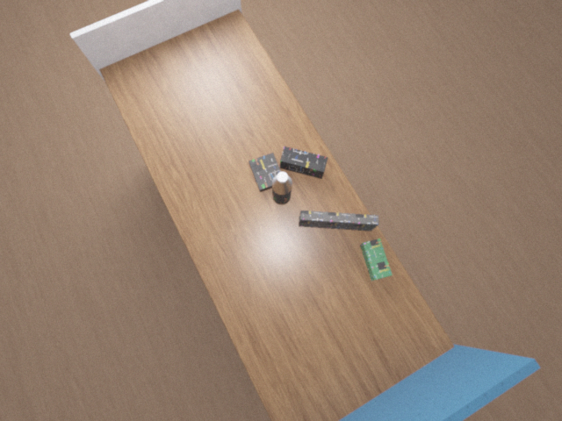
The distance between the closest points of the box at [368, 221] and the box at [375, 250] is 3.5 cm.
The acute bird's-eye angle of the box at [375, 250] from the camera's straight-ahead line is 17°.
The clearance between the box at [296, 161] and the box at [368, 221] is 14.0 cm.
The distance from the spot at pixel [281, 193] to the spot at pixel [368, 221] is 27.7 cm.
